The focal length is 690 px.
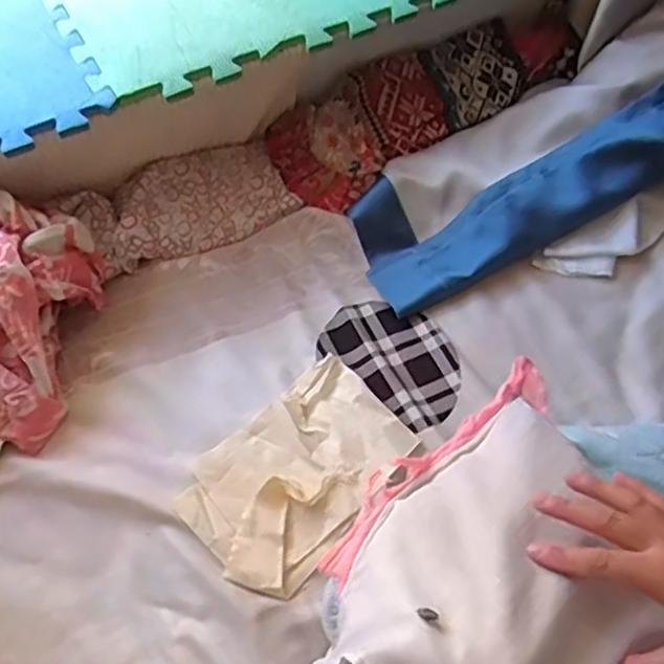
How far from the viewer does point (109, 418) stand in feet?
2.70

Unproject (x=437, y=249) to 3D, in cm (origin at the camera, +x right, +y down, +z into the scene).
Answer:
(14.4, -11.2, 94.7)

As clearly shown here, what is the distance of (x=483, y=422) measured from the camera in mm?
625

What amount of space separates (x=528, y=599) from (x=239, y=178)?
73.8cm

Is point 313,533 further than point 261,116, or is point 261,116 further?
point 261,116

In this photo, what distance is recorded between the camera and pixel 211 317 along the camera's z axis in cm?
89.0

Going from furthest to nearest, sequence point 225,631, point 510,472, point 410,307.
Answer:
point 410,307
point 225,631
point 510,472

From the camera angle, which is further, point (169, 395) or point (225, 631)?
point (169, 395)

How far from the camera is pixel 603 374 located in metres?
0.86

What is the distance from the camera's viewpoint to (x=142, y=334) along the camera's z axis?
0.87 m

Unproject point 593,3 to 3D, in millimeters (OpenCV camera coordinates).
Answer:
(391, -491, 1038)

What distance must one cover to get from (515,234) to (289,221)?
314mm

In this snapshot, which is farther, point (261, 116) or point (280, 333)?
point (261, 116)

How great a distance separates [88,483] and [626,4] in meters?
0.96

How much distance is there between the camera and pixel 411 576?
1.363ft

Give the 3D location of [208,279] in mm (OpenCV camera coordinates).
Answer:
(-166, -71, 933)

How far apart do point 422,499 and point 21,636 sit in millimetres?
474

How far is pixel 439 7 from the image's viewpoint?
0.97 m

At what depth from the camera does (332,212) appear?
39.32 inches

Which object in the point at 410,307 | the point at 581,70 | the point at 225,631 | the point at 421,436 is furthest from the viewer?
the point at 581,70

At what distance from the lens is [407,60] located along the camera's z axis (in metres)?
1.04

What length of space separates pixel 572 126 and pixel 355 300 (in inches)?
16.34

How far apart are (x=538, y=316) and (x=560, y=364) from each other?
0.07 m
